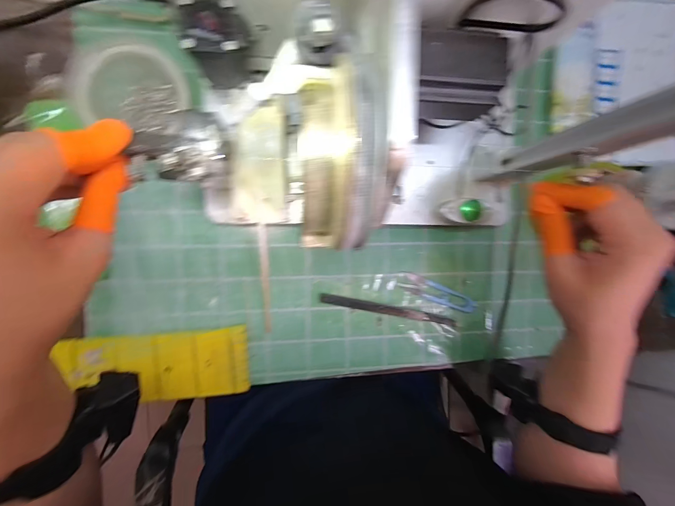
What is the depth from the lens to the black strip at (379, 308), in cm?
36.1
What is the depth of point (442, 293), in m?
0.361
